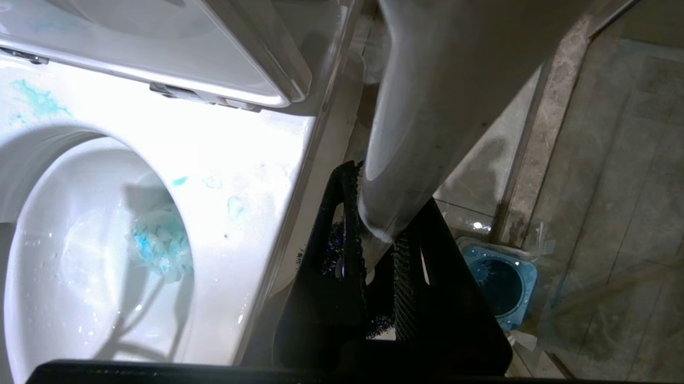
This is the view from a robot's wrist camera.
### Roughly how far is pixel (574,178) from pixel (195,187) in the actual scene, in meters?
0.608 m

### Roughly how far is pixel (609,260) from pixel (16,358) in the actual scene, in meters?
0.853 m

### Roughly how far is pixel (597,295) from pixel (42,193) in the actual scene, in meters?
0.828 m

